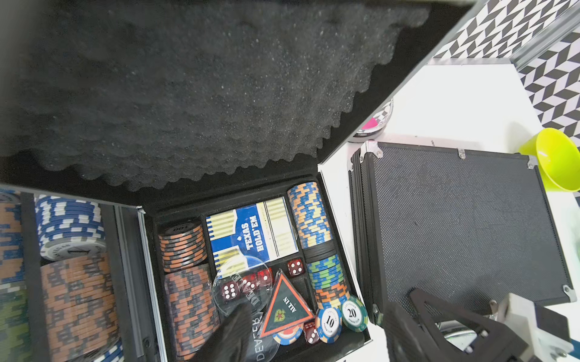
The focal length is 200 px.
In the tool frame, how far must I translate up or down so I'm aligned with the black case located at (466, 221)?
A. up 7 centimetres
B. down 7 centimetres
B. down 7 centimetres

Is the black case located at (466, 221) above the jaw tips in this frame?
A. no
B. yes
B. yes

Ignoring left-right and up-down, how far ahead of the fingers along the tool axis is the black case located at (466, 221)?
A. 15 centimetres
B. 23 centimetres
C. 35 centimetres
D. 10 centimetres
A. 15 centimetres

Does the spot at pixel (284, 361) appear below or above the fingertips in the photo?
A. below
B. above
A. below

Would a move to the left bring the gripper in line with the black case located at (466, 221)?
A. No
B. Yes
A. No

